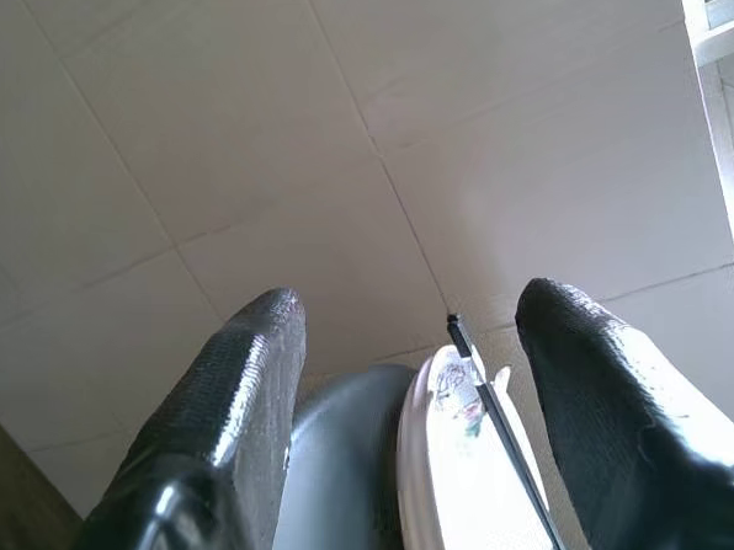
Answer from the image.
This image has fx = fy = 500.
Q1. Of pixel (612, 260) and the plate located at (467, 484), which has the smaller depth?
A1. The plate located at (467, 484), I think.

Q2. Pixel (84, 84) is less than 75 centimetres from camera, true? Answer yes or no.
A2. yes

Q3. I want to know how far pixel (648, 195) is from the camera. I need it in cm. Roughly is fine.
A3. Its depth is about 41 centimetres.

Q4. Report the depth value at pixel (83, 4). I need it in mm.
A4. Its depth is about 448 millimetres.

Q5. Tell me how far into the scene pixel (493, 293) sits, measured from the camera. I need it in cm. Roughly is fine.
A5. I'd estimate 48 centimetres.

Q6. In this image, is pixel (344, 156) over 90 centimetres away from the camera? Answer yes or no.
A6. no

